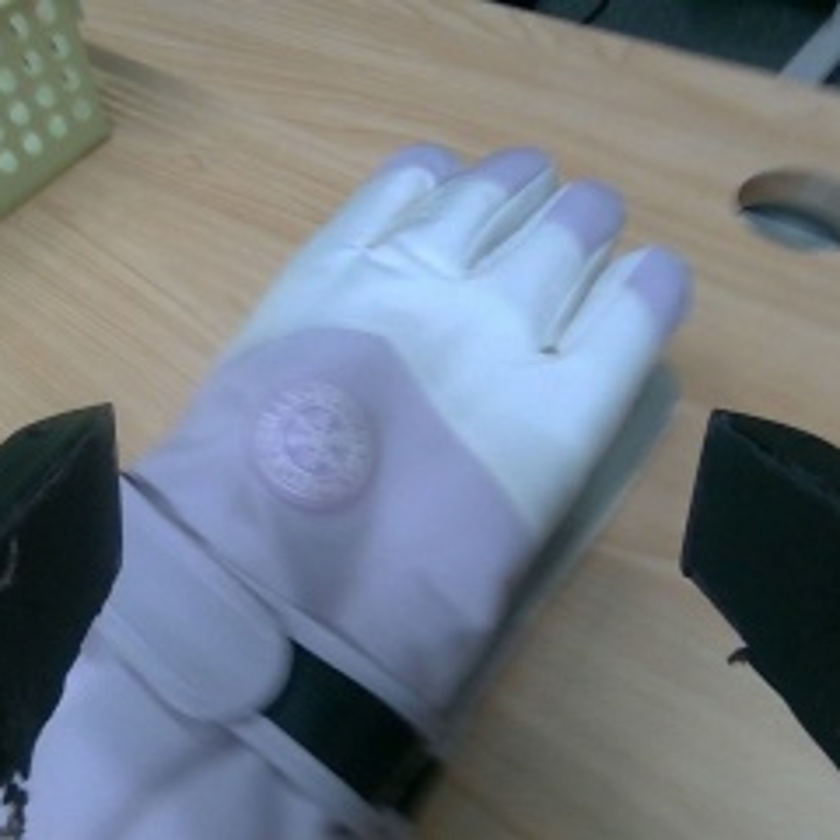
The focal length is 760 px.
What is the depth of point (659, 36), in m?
1.461
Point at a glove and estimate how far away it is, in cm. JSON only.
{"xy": [351, 498], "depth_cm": 16.9}
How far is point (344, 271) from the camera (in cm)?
20.5
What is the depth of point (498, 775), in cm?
19.5
